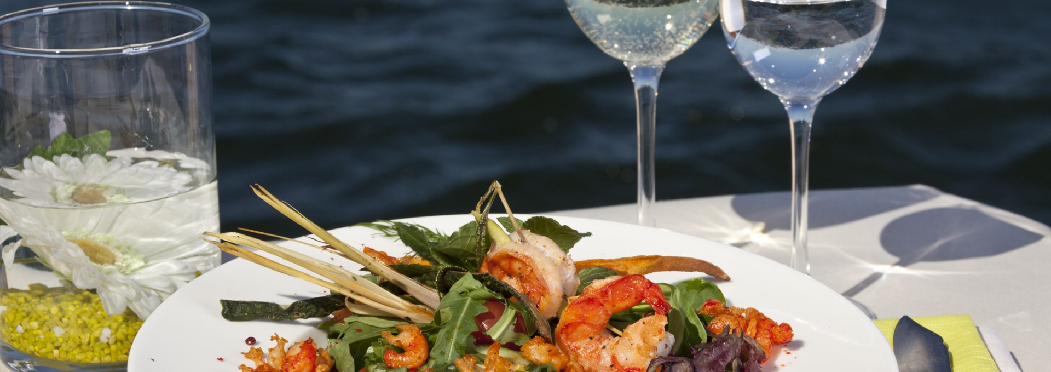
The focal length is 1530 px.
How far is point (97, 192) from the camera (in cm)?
60.0
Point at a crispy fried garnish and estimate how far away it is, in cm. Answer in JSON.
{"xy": [654, 265], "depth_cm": 64.3}
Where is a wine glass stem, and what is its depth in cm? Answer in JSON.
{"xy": [800, 176], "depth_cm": 71.5}
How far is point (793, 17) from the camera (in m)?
0.666
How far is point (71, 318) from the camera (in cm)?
59.3
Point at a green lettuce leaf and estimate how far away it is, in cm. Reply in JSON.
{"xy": [548, 230], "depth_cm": 63.8}
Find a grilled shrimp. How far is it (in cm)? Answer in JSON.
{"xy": [534, 270], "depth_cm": 59.5}
